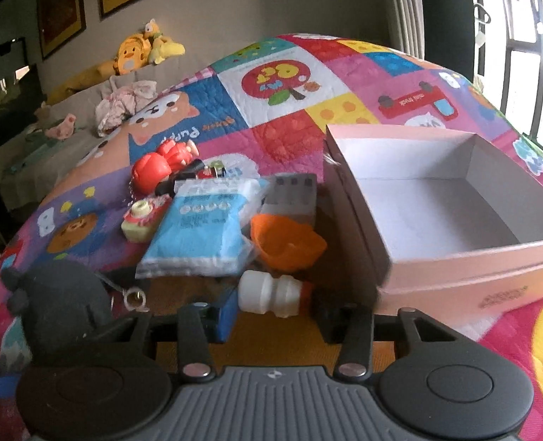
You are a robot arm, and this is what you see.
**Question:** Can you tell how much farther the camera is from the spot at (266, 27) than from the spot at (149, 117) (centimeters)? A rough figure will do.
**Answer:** 66 cm

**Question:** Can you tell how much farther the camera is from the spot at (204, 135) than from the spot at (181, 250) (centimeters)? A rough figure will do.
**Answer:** 21 cm

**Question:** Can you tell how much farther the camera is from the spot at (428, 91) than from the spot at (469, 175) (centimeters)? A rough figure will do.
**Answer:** 16 cm

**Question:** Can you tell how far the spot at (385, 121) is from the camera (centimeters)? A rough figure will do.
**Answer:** 37 cm

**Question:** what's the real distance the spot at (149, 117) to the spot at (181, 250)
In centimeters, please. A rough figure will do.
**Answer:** 35 cm

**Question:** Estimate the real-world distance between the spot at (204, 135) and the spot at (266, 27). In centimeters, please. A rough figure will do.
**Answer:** 109 cm

